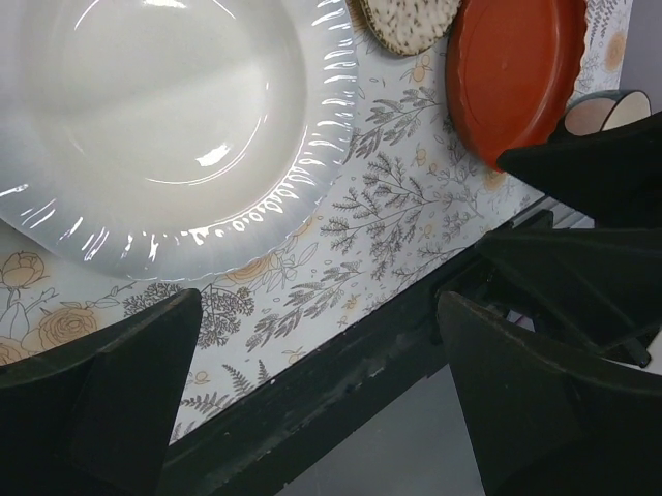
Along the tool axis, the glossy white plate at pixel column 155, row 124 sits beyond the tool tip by 3.6 in.
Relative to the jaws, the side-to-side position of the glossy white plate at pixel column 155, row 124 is 3.2 in left.
